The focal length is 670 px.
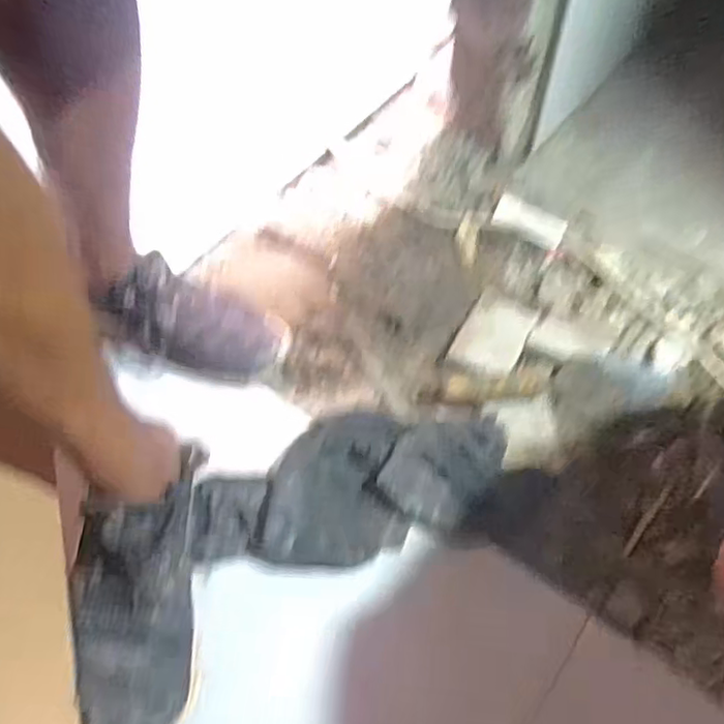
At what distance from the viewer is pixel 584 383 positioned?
0.770 metres

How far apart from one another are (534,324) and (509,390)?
11.7 centimetres

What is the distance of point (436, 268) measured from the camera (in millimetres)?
861

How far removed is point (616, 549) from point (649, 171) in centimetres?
57.9

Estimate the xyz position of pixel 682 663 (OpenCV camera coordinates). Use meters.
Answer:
(0.291, 0.274, 0.607)

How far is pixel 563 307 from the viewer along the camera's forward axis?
826 mm

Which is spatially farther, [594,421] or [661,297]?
[661,297]

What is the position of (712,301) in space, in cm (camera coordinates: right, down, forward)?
(44.8, -7.7, 85.4)

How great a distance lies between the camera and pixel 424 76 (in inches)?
42.21

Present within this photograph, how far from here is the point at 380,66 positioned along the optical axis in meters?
1.053

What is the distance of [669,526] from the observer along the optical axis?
0.676 m

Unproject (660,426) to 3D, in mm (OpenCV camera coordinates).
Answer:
(331, 72, 741)

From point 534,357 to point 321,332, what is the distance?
256 mm

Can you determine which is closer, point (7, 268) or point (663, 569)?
point (7, 268)

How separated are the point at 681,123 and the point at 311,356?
0.688m

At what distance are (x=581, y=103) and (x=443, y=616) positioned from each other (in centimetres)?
82.1

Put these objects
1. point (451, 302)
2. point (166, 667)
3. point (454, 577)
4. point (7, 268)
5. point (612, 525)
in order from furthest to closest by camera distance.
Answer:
point (451, 302)
point (612, 525)
point (454, 577)
point (166, 667)
point (7, 268)

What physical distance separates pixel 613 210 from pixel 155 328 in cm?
64.2

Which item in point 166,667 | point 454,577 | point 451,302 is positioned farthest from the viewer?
point 451,302

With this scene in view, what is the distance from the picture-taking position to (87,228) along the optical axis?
2.151 feet

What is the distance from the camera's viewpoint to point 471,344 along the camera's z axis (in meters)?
0.783

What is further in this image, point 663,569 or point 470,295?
point 470,295

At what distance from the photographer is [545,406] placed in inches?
29.16
